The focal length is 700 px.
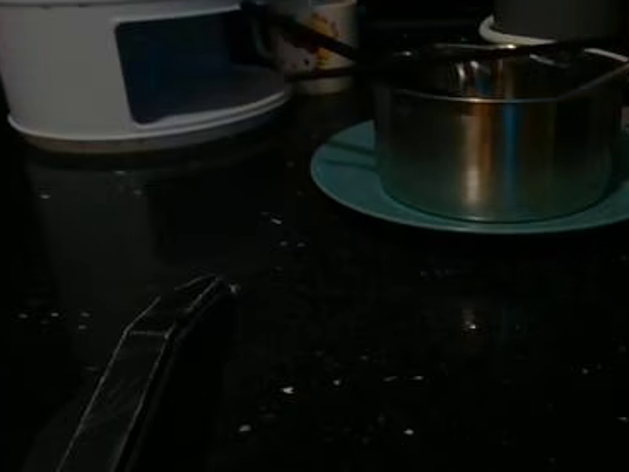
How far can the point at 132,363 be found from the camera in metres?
0.082

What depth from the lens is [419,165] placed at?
0.366 metres

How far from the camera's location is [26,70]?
0.514 m

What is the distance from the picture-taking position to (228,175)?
45.8 centimetres

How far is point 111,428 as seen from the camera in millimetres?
74

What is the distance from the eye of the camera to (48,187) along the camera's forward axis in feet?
1.510

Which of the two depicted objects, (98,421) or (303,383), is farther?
(303,383)

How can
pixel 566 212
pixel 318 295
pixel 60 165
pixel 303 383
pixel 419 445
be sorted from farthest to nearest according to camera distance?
pixel 60 165 > pixel 566 212 > pixel 318 295 > pixel 303 383 > pixel 419 445

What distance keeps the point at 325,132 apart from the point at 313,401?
1.035ft

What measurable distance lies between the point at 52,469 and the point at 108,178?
414 mm

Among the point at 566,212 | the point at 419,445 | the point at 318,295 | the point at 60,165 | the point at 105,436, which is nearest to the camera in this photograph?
the point at 105,436

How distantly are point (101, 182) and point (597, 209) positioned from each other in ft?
1.002

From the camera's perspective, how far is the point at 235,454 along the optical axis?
0.223 m

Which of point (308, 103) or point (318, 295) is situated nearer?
point (318, 295)

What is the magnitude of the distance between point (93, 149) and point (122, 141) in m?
0.022

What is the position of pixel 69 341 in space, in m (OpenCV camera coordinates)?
(-0.098, 0.042, 0.295)

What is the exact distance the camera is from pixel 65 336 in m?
0.299

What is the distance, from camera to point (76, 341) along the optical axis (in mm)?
294

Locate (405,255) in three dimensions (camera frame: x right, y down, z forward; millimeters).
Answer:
(44, 9, 334)

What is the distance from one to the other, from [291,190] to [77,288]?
0.138 metres

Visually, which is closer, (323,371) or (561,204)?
(323,371)

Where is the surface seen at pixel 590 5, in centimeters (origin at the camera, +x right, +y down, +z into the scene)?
(22.8, -19.1, 55.1)

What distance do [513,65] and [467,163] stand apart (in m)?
0.092
